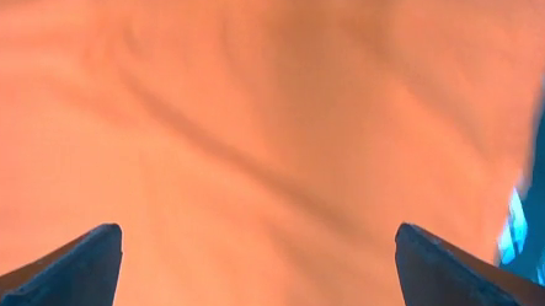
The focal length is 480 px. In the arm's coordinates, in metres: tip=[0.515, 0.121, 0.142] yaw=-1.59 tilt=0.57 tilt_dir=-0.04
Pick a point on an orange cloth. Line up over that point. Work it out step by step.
Orange cloth: pixel (258, 85)
Spot straight below the gripper: (256, 135)
Gap right in the picture ≈ 0.002 m
Gap up in the picture ≈ 0.028 m
Picture right, in the arm's axes = (cos(yaw), sin(yaw)) = (cos(-1.59), sin(-1.59)) = (-0.019, -1.000)
Picture up, in the arm's axes = (-sin(yaw), cos(yaw)) = (1.000, -0.019)
Move = gap right × picture right + gap up × picture up = 0.002 × (-0.019, -1.000) + 0.028 × (1.000, -0.019) = (0.028, -0.003) m
New position = tip + move = (0.515, 0.121) + (0.028, -0.003) = (0.543, 0.118) m
Distance to move = √(0.028² + (-0.003)²) = 0.028 m
Lined up to begin with (within 0.02 m)? 0.028 ≥ 0.02, so no
